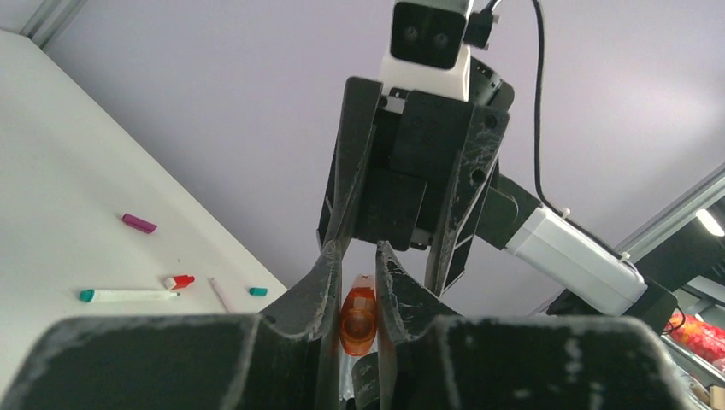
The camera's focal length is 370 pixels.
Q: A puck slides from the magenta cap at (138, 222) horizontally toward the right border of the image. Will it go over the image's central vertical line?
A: Yes.
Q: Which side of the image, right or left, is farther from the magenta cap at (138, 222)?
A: Right.
